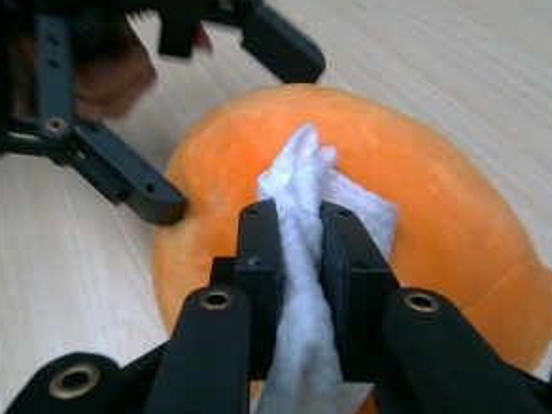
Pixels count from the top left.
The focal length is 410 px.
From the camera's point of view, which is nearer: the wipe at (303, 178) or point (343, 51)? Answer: the wipe at (303, 178)
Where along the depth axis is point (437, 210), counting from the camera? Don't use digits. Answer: one hundred thirteen millimetres
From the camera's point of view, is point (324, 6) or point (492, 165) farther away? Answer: point (324, 6)
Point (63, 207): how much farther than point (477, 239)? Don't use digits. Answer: one hundred thirty-six millimetres
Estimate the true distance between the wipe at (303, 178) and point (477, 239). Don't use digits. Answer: forty-eight millimetres
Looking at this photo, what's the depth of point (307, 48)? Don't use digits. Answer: one hundred seventy-seven millimetres
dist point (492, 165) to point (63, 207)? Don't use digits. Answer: two hundred fifty-nine millimetres
